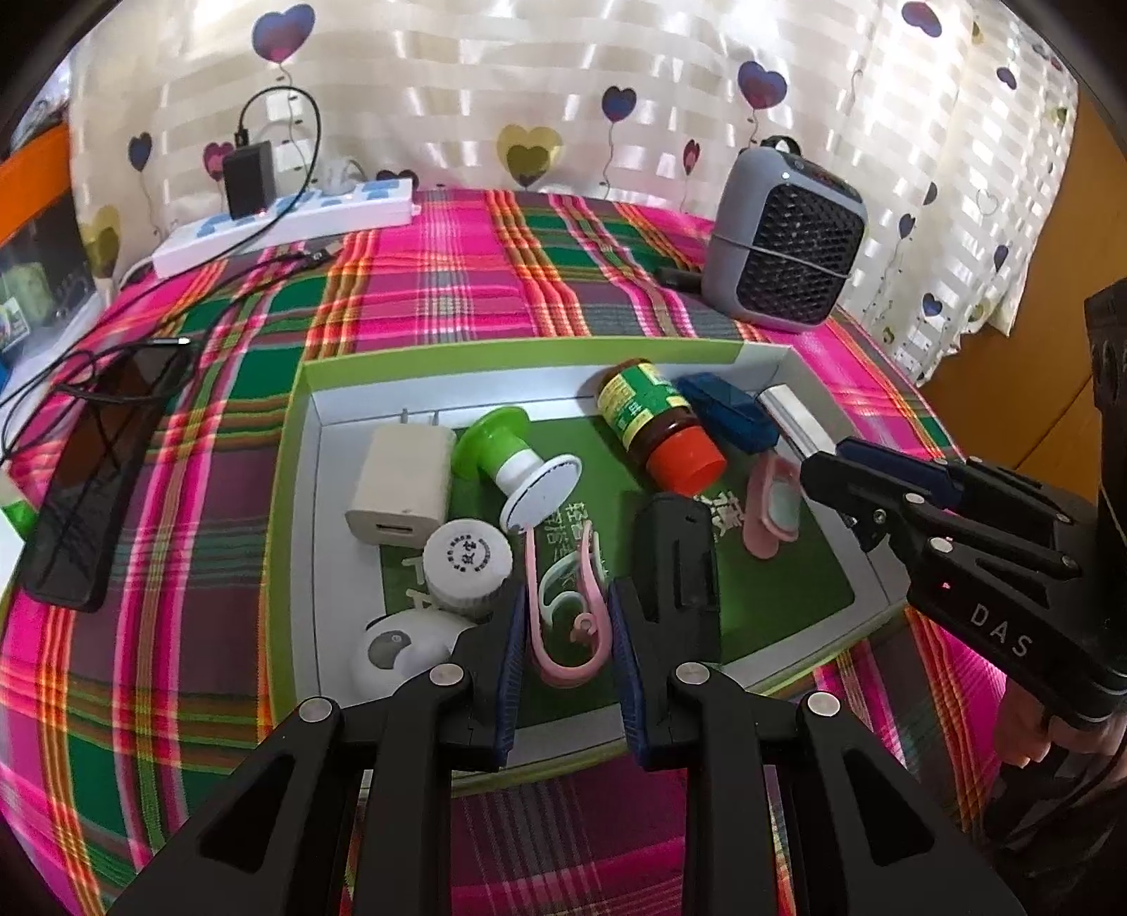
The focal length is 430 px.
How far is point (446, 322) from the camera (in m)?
0.22
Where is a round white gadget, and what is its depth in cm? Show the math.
Pixel: (467, 558)
Edge pixels: (441, 606), (487, 523)
Size in the image = √((487 - 441)² + (606 - 523)²) = 95 px
True size ≈ 2.8 cm
Depth = focal length × true size / size in the image = 430 × 2.8 / 95 = 12.7 cm
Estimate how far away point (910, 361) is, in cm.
67.2
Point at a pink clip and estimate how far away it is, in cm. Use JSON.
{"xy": [592, 624], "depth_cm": 11.5}
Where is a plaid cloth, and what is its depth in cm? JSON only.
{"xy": [514, 268], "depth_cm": 27.3}
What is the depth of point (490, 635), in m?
0.09
